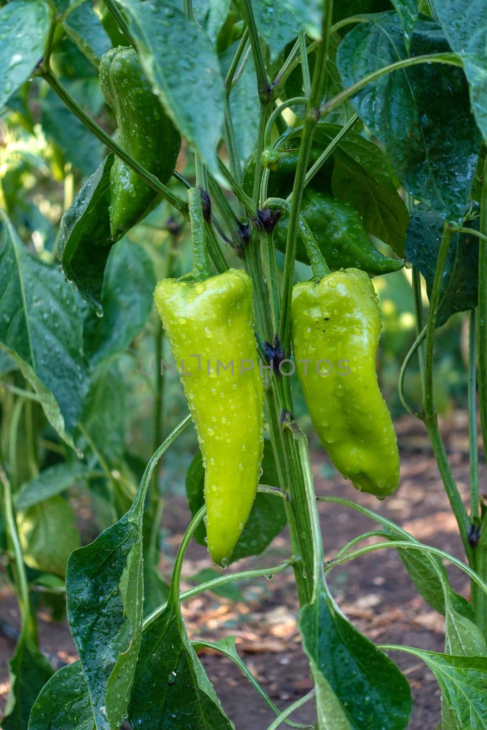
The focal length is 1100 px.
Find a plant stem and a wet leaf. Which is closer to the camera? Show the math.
Plant stem: at (429, 397), depth ≈ 59.8 cm
Wet leaf: at (417, 109), depth ≈ 49.7 cm
Comparison: 49.7 < 59.8
Answer: wet leaf
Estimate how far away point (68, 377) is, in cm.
63.6
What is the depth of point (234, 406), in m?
0.489
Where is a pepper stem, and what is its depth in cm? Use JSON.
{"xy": [198, 236], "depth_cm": 48.8}
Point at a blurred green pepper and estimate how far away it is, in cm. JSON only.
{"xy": [136, 138], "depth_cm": 53.8}
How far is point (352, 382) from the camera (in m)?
0.511
